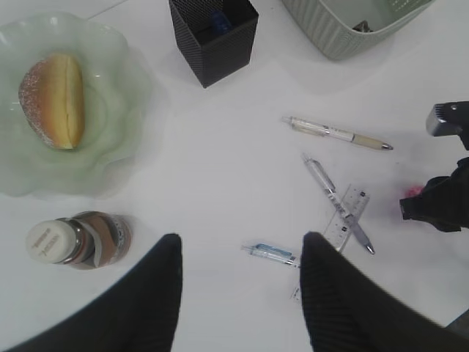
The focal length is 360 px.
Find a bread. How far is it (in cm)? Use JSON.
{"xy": [51, 88], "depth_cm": 39.9}
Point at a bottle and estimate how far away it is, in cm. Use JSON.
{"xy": [90, 240], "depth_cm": 31.3}
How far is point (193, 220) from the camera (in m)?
0.439
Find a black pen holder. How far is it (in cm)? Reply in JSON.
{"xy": [214, 54], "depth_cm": 39.5}
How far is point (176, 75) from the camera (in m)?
0.474
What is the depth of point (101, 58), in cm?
44.6
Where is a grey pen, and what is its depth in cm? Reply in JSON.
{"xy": [316, 170], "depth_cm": 45.1}
